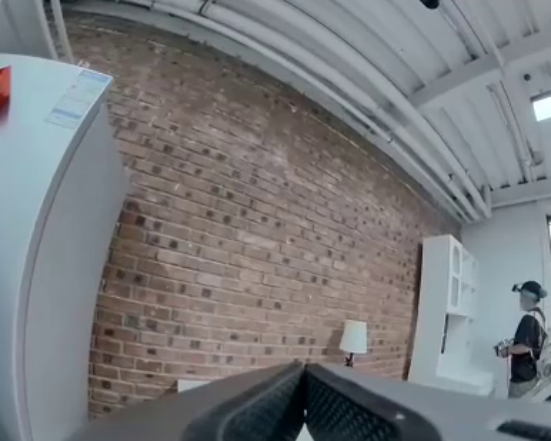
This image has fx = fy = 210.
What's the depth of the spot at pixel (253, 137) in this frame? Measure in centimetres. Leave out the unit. 120.7
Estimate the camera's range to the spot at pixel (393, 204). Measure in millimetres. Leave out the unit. 1679
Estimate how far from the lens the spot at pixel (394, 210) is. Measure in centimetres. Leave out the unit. 167.5
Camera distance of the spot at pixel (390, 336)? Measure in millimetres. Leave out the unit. 1352
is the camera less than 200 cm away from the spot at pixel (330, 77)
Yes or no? yes
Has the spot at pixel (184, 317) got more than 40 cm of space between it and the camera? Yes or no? yes
